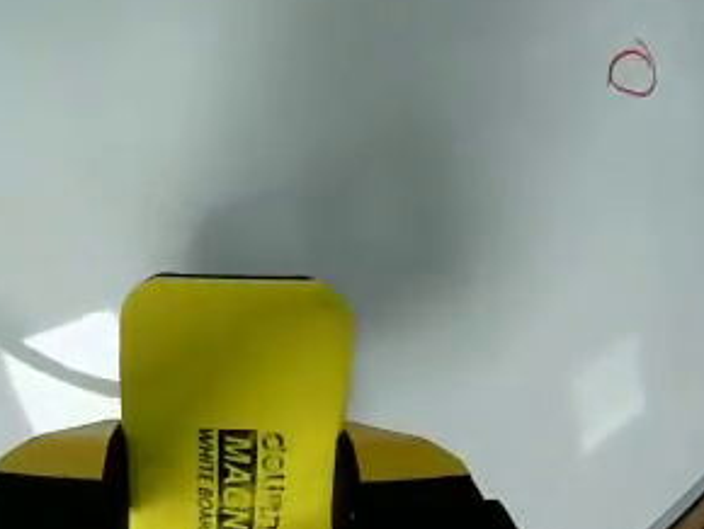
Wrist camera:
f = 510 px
Input: How far does the camera sit from the spot at (438, 268)?
Output: 18.6 cm.
Input: What's the z-distance of the spot at (78, 372) from the camera?
Output: 15.5 cm.
Input: How much distance separates the camera from the spot at (76, 90)?
Output: 14.5 cm.
Input: What margin of depth does the spot at (81, 71) have over the yellow eraser at pixel (229, 467)?
Output: 4.9 cm.
Input: Give me the depth of the spot at (270, 340).
Output: 9.8 cm.
